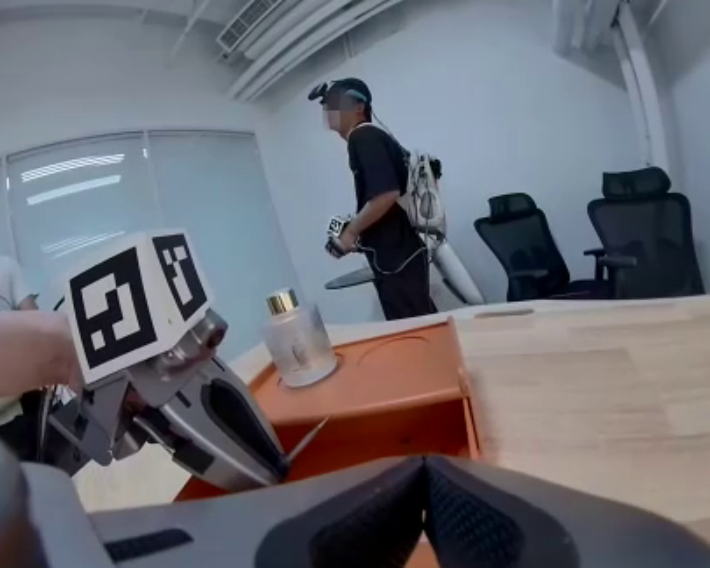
> From where this photo was taken, how far away is pixel (461, 85) (meters)?
1.63
> What is the depth value of pixel (610, 170) (meters)?
1.17
> Guess how far pixel (547, 442) is from the lens. Measure in meters.
0.15
